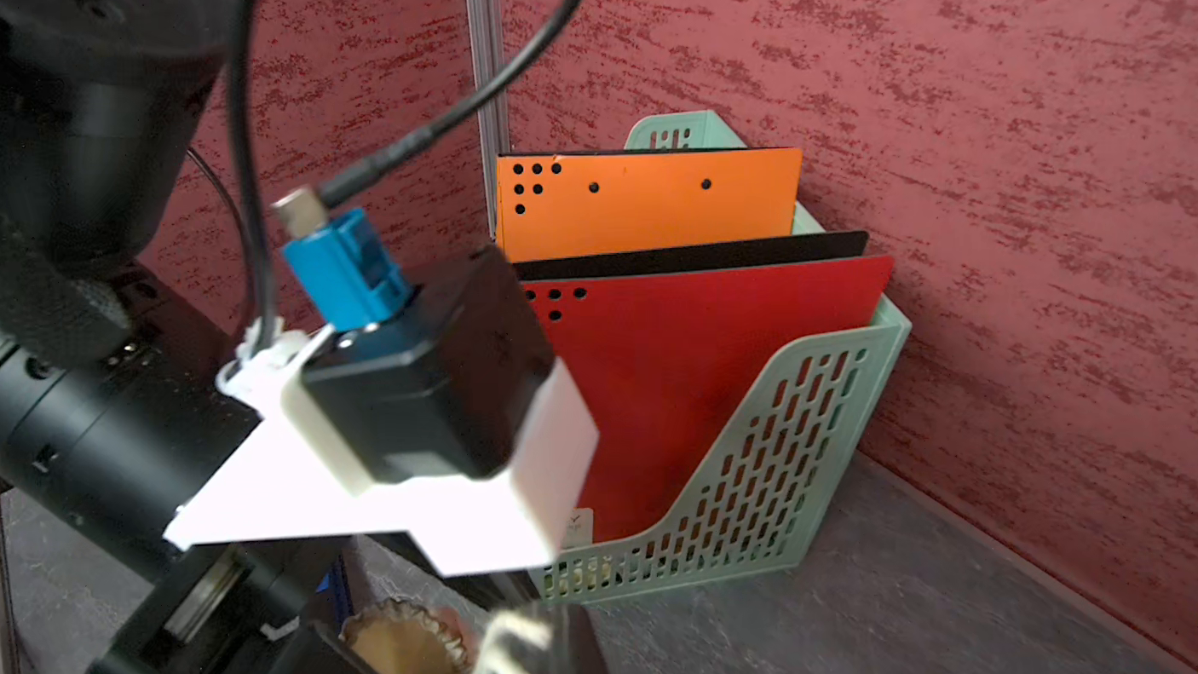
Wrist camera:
1. Between the claim that the blue plastic plug seen at (351,278) is further left than the red folder seen at (669,338) and the claim that the red folder seen at (669,338) is further left than the blue plastic plug seen at (351,278), which is correct, the second claim or the first claim?
The first claim
2. If the image is read out row by row starting from the top, is the red folder seen at (669,338) reached after the orange folder seen at (578,204)?
Yes
3. For a person facing the camera, which one is on their left, the red folder seen at (669,338) or the blue plastic plug seen at (351,278)?
The red folder
4. At a constant speed, which of the blue plastic plug seen at (351,278) or the red folder seen at (669,338) would the camera reach sooner if heading straight for it?
The blue plastic plug
